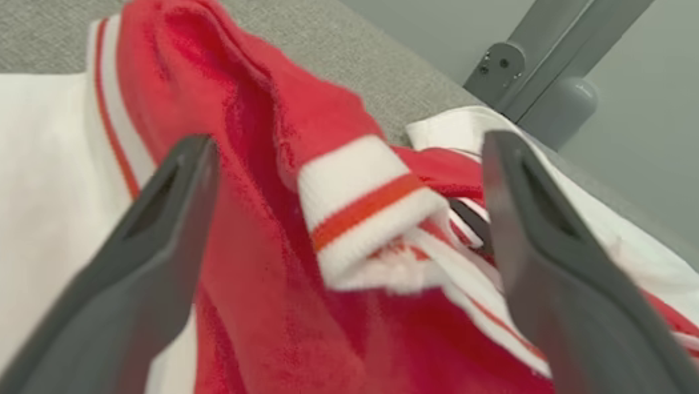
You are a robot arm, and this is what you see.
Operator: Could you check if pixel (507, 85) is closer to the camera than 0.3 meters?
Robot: No
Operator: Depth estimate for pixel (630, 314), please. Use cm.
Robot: 7.9 centimeters
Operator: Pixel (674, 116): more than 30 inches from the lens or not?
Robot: No
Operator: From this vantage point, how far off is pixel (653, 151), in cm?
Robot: 56.5 centimeters
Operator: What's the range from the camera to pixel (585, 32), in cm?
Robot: 52.8 centimeters
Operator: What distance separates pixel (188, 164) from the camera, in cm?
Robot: 9.8 centimeters
